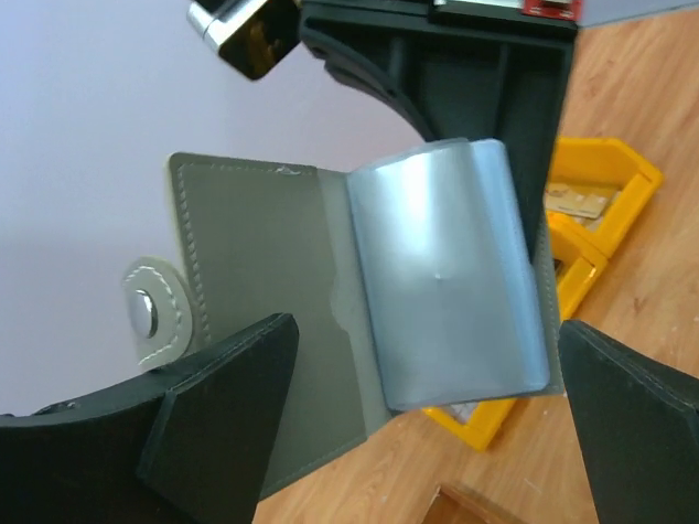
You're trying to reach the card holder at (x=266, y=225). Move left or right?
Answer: left
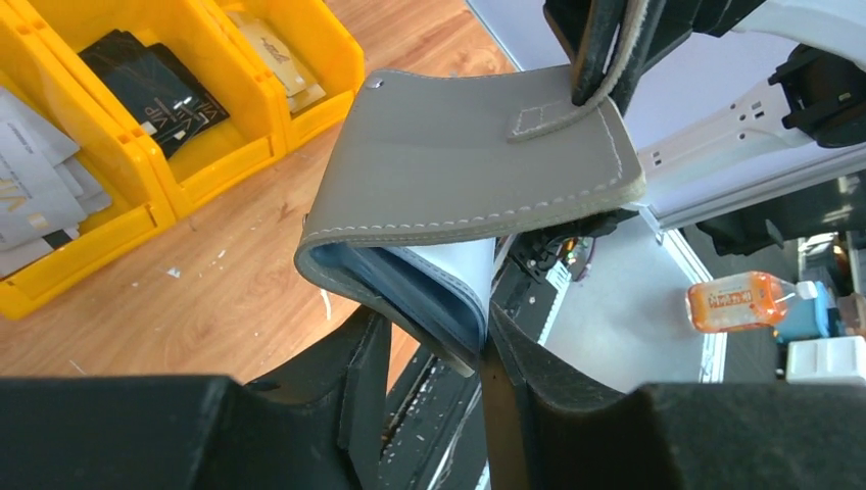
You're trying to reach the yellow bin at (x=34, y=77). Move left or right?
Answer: left
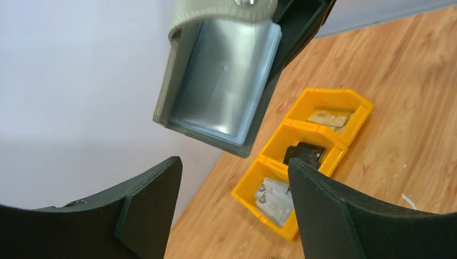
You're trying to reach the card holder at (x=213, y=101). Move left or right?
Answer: left
